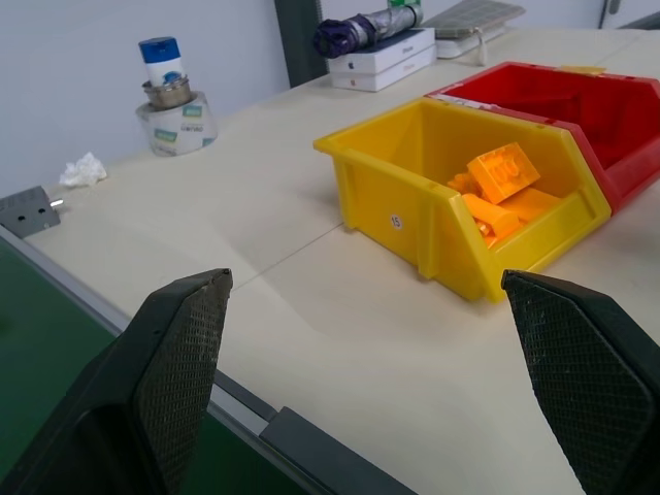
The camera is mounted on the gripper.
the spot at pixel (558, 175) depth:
0.273 m.
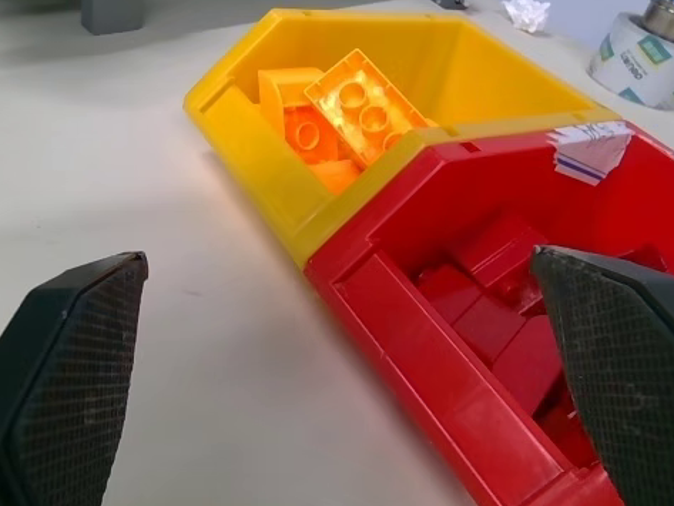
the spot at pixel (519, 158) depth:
0.219 m.
